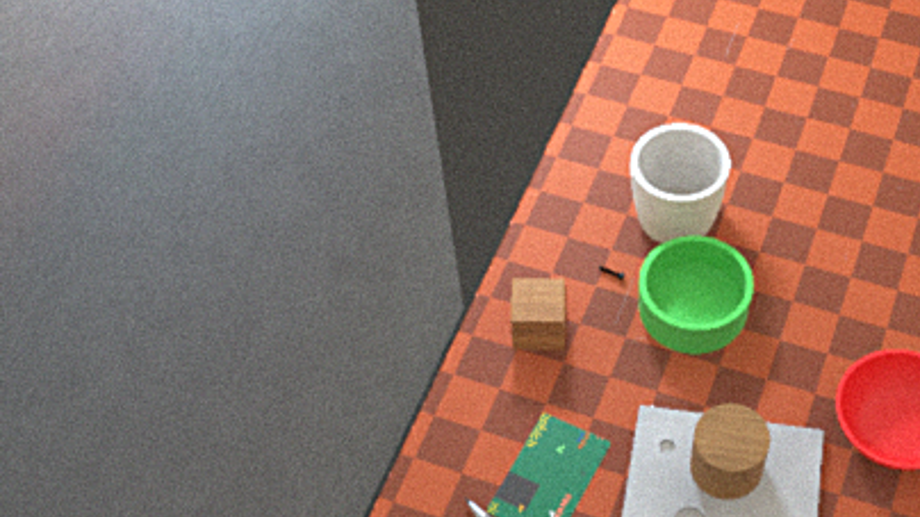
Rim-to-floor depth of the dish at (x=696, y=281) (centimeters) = 2.7
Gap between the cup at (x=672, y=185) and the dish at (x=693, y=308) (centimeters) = 1.1
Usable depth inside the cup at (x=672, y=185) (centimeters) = 6.1
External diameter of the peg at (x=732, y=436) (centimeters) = 5.0
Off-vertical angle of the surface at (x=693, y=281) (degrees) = 90
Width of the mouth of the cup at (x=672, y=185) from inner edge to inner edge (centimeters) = 6.4
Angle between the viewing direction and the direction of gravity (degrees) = 36
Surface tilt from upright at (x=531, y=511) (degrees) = 90
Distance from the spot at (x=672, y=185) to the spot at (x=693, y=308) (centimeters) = 11.8
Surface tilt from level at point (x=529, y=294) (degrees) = 0
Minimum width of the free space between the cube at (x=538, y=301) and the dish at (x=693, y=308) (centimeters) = 5.4
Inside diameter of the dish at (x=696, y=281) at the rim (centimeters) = 7.3
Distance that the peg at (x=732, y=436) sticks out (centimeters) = 4.4
